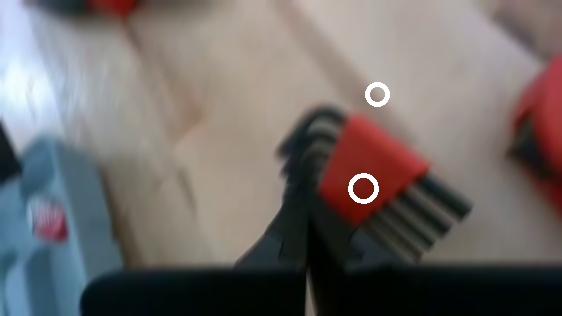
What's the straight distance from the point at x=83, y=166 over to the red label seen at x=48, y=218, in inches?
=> 1.3
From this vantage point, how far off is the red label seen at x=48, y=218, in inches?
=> 5.6
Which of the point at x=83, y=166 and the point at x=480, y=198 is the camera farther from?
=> point at x=83, y=166
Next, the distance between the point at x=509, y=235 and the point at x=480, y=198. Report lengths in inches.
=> 0.5
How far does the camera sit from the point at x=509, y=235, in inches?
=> 3.3
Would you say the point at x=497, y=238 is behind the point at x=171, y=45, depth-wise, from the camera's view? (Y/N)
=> N
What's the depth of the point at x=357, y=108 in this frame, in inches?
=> 4.2
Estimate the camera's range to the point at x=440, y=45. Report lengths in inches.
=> 3.9
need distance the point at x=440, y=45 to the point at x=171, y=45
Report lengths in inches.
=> 5.0
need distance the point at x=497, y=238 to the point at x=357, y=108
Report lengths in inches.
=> 2.4
